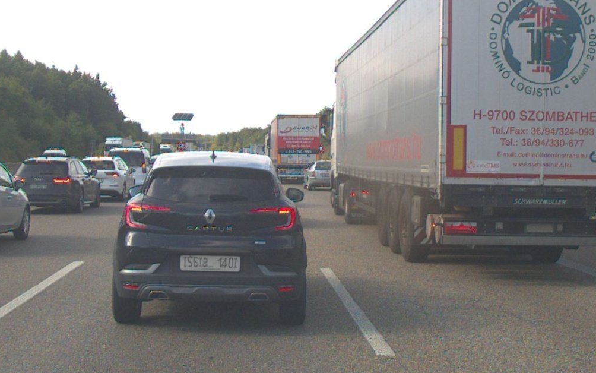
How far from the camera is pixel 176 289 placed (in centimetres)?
828

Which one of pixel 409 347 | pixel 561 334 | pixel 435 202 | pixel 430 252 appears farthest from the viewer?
pixel 430 252

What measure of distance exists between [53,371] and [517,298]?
6.28 m

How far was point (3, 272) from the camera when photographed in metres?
12.6

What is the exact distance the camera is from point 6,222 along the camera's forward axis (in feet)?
51.7

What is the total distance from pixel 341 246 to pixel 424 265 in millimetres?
2936

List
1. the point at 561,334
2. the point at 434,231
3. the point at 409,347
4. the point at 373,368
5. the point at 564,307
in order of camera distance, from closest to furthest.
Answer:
the point at 373,368 → the point at 409,347 → the point at 561,334 → the point at 564,307 → the point at 434,231

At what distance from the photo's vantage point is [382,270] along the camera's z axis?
43.4ft

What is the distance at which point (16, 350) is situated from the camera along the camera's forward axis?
764cm

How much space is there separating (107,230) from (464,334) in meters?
12.1

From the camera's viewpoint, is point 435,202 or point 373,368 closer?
point 373,368

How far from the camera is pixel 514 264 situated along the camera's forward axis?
47.4 feet

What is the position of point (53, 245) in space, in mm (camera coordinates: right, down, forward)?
(-4184, 964, 16341)

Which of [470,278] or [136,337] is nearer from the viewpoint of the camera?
[136,337]

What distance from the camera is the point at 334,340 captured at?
8197mm

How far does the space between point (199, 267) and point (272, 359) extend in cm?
103

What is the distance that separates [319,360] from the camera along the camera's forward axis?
750cm

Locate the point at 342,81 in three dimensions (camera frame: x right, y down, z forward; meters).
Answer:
(1.12, -2.55, 24.34)

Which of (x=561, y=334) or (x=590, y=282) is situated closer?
(x=561, y=334)

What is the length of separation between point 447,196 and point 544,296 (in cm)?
159

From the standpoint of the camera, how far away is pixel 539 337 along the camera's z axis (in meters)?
8.63

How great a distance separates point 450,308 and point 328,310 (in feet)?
4.26

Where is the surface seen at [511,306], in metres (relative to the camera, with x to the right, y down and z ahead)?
(2.45, 1.31, 11.08)
